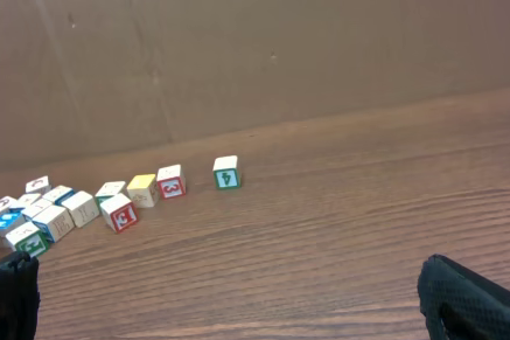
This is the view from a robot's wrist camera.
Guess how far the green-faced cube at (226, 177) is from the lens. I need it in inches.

19

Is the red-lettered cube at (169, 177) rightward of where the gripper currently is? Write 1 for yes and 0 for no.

0

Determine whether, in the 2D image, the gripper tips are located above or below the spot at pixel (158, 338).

above

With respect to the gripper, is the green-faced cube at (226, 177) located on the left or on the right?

left

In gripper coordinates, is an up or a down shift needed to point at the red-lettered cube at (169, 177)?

down

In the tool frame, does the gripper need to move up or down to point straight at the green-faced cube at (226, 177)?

down

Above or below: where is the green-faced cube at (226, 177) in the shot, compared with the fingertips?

above

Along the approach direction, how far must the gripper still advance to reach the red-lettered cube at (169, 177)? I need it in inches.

13

